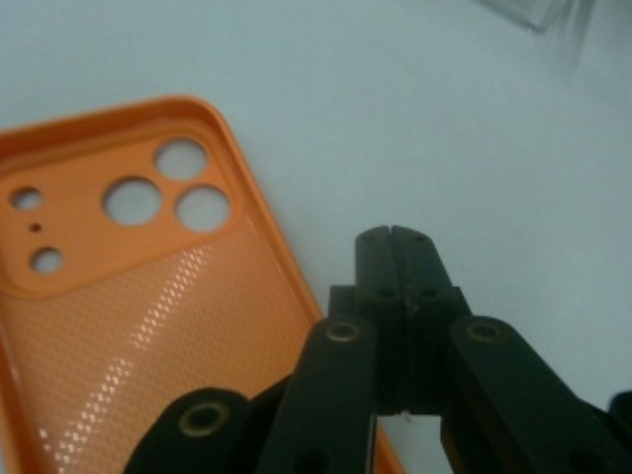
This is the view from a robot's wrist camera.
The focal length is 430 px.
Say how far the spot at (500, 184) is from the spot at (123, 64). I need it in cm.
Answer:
~15.1 cm
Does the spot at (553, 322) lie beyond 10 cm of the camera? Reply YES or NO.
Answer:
YES
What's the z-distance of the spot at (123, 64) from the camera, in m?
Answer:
~0.160 m
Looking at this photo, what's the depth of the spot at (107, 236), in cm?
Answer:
~12.6 cm
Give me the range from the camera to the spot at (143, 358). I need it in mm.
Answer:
~116 mm
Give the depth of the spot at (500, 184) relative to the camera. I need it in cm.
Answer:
~16.9 cm
